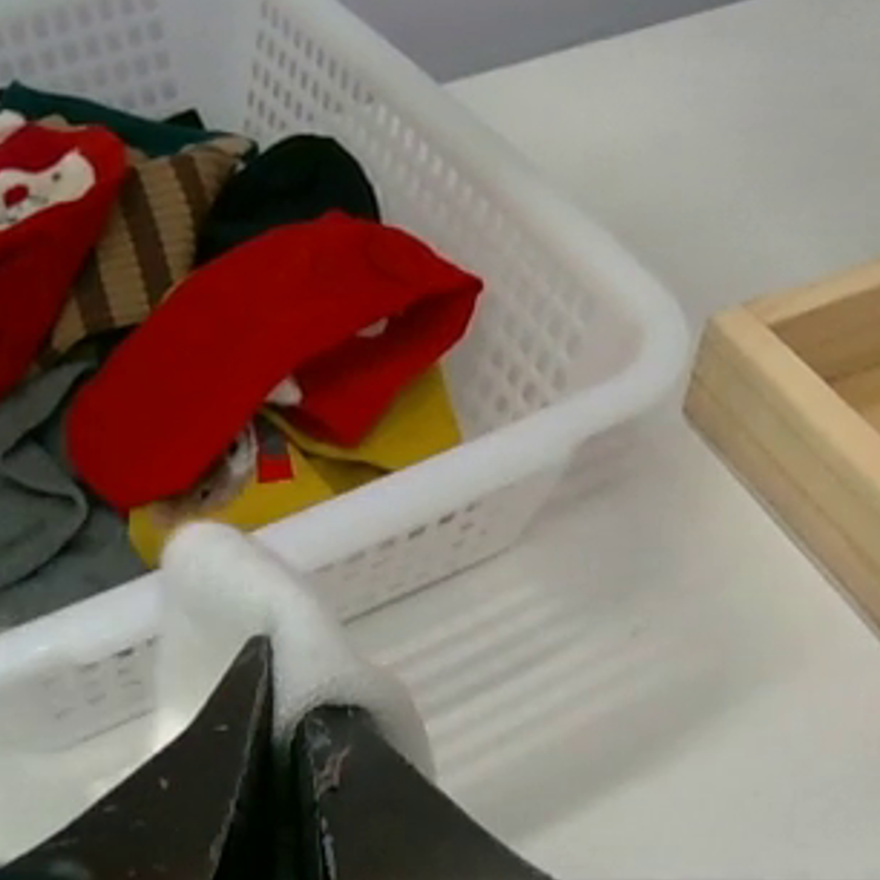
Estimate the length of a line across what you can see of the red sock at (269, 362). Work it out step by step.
Physical span: about 14.2 cm
Opposite edges: (125, 507), (402, 230)
Span in the image = sqrt((402 - 125)^2 + (507 - 230)^2) = 392 px
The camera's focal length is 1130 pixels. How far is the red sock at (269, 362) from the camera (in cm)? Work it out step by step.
Distance = focal length * physical span / span in the image = 1130 * 14.2 / 392 = 40.9 cm
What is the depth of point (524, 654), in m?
0.38
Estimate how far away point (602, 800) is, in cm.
34.5
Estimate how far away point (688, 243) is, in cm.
52.2
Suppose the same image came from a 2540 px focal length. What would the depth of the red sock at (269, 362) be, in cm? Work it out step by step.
Distance = focal length * physical span / span in the image = 2540 * 14.2 / 392 = 92.0 cm
